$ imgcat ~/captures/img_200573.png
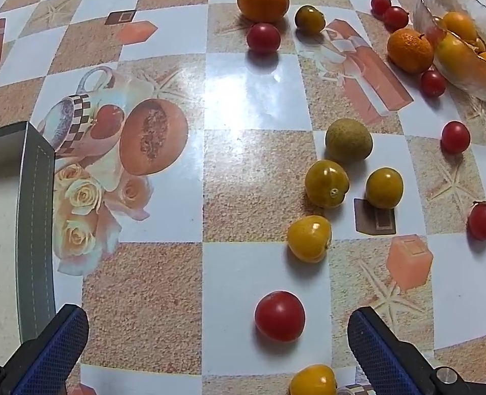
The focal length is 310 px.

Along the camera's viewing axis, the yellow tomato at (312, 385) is 116 mm out.
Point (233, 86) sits 192 mm from the camera.
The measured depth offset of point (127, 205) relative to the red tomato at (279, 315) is 34 mm.
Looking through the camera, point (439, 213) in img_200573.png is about 165 mm away.
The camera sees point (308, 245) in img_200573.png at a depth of 139 mm.
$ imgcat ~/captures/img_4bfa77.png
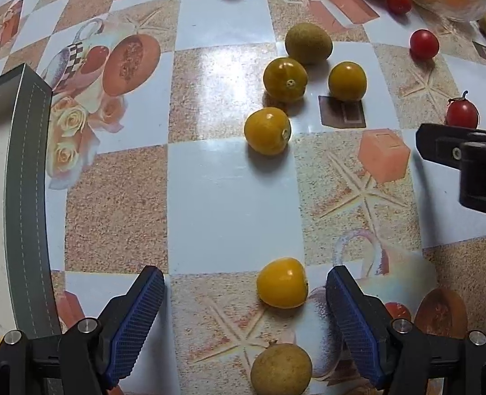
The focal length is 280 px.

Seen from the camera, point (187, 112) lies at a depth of 145 mm.
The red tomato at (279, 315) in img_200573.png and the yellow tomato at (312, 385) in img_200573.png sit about 36 mm from each other.
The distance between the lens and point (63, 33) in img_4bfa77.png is 175 mm.
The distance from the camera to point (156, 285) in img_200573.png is 146 mm.
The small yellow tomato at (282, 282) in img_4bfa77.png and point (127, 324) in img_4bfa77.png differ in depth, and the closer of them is point (127, 324) in img_4bfa77.png.
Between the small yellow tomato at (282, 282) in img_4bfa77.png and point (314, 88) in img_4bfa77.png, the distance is 105 mm.
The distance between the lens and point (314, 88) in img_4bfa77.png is 144 mm.
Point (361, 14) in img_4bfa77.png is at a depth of 157 mm.
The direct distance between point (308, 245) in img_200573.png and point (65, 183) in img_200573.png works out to 141 mm.
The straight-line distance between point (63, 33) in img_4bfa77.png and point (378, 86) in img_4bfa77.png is 253 mm.
